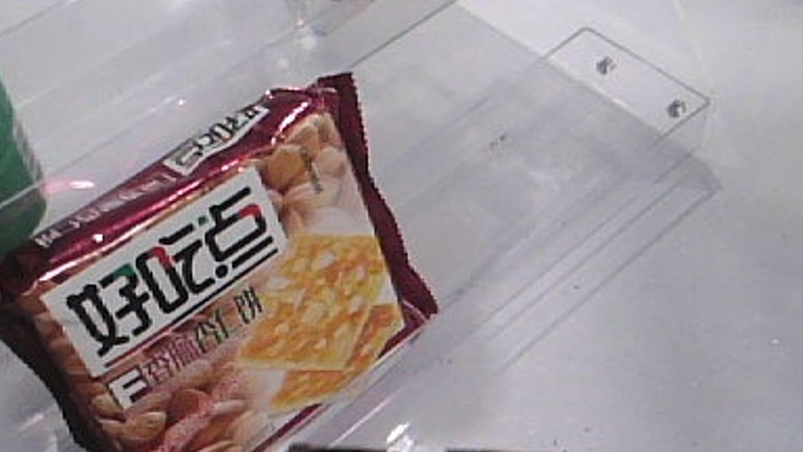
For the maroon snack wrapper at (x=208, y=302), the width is 14 centimetres.
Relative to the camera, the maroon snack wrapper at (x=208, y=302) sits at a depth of 35 centimetres.
